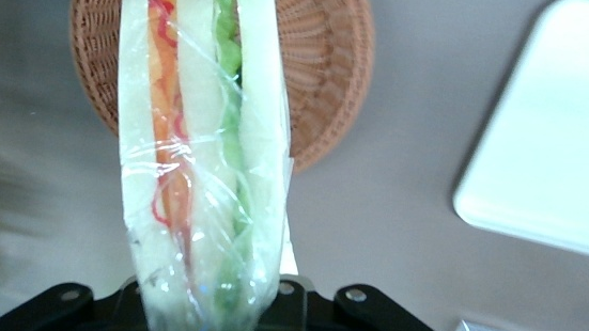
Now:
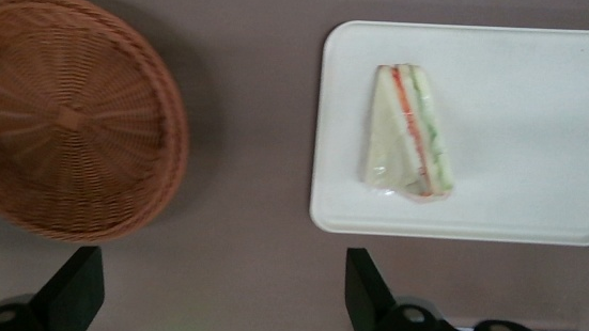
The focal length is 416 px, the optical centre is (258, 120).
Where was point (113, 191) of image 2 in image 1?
hidden
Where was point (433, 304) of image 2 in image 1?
[548, 318]
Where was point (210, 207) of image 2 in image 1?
[342, 171]
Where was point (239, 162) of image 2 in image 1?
[393, 129]
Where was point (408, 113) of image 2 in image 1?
out of view
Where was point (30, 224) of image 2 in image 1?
hidden
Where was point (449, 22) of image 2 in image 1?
out of view
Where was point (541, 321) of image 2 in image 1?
out of view
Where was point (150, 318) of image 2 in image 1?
hidden
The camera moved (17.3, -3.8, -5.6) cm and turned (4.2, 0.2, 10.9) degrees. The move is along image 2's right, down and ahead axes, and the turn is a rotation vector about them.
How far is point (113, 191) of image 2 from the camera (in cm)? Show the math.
Same point in image 1: hidden, so can't triangulate
Estimated depth ≈ 52.1 cm
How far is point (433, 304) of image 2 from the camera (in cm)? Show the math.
Same point in image 1: (548, 318)
Lens distortion: small
With the camera's turn undone = (548, 318) rotated by (-4.2, -0.2, -10.9) degrees = (592, 295)
Disparity in x = 592 - 433 = 159 px
Pixels from centre = 592 - 258 = 334 px
Depth = (focal length × move right - pixels from centre × move ahead) / disparity = (416 × 17.3 - 334 × (-5.6)) / 159 = (7196.8 - (-1870.4)) / 159 = 9067.2 / 159 = 57.0 cm
